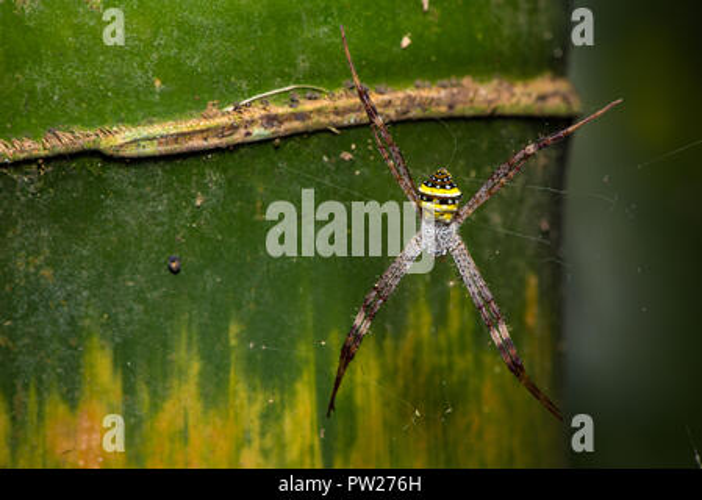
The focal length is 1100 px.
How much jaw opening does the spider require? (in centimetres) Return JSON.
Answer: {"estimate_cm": 2.7}
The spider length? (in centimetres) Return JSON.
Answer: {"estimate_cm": 4.7}
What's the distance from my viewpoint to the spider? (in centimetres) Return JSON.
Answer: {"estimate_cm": 12.2}
